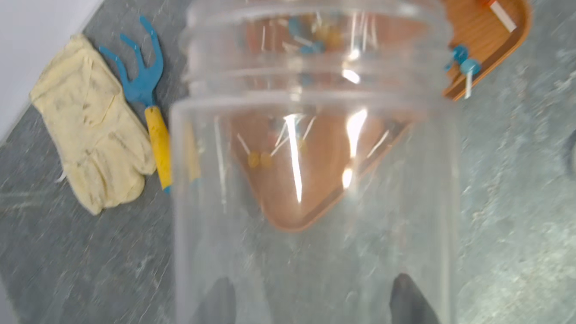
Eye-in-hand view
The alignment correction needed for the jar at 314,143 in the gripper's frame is 0.1 in right and 1.8 in up.
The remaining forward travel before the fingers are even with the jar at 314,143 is 0.6 in.
